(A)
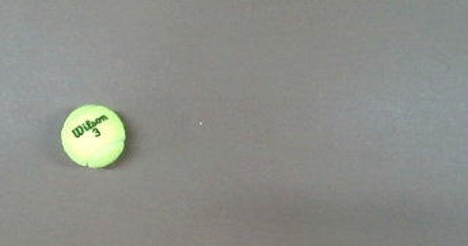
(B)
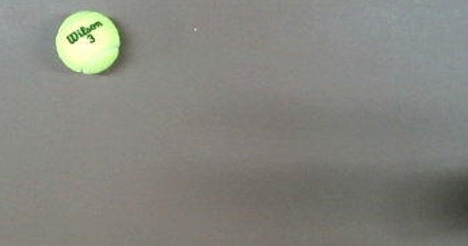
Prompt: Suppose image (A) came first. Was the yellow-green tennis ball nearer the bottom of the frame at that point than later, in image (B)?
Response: yes

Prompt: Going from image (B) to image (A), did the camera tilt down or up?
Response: up

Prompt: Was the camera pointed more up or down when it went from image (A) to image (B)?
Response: down

